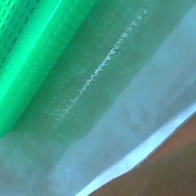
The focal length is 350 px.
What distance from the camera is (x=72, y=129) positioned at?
32.4 cm

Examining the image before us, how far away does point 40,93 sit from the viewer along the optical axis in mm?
338

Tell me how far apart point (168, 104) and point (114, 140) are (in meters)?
0.059

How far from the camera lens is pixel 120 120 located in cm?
29.7

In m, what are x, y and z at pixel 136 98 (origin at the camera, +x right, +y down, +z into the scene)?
(0.032, 0.001, 0.287)

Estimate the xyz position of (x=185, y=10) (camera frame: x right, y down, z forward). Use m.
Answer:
(0.065, -0.064, 0.258)

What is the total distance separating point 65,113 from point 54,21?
0.132m

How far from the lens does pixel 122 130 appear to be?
298mm

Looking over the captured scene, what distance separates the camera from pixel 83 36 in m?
0.306

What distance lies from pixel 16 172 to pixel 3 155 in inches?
0.94

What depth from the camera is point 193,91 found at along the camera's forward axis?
262 mm

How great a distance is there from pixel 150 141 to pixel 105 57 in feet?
0.262

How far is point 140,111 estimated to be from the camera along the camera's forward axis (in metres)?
0.287

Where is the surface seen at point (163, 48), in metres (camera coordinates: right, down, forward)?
(0.051, -0.037, 0.270)

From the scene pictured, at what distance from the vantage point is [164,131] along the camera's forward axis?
0.278m

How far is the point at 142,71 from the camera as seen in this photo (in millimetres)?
281

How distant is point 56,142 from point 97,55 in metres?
0.096
